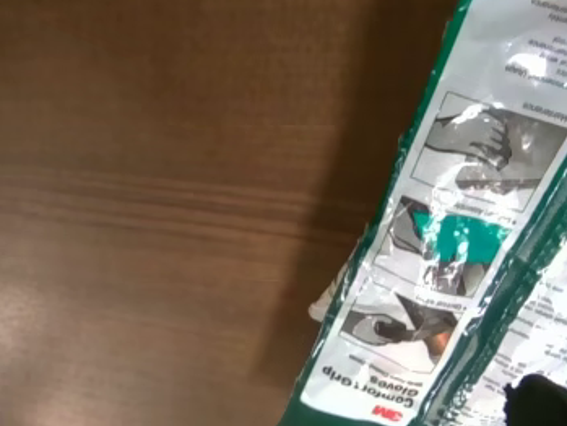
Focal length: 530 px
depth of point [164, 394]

37.4 cm

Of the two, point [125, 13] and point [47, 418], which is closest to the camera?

point [125, 13]

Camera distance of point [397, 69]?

28.7 cm

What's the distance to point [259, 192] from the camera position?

32.3 cm

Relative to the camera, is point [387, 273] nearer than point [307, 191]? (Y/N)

Y

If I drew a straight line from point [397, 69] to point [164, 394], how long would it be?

26.8 cm

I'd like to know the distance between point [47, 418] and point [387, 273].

31.6 cm

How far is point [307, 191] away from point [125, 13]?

15.9 cm

